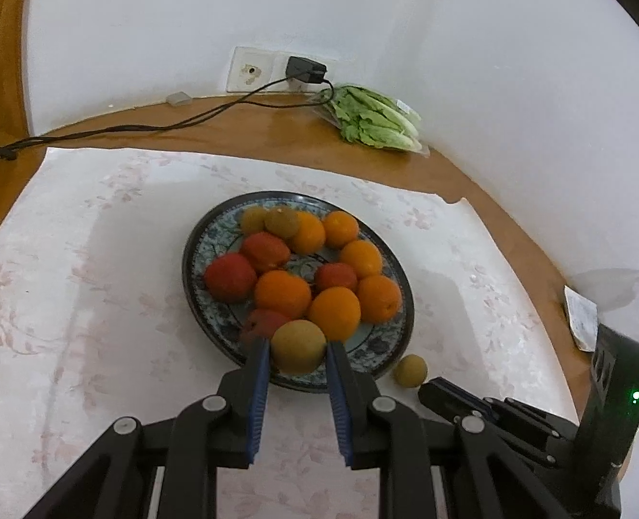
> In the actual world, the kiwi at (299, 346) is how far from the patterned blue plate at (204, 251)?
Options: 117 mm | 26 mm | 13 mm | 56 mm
117 mm
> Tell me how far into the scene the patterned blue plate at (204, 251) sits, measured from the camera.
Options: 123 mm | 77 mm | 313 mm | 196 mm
196 mm
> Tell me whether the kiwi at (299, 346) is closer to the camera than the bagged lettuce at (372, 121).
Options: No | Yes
Yes
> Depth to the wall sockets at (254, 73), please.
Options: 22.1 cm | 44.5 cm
44.5 cm
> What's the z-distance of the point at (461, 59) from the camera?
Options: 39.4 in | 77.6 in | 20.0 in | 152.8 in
20.0 in
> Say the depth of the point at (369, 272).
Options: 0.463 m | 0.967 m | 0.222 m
0.222 m
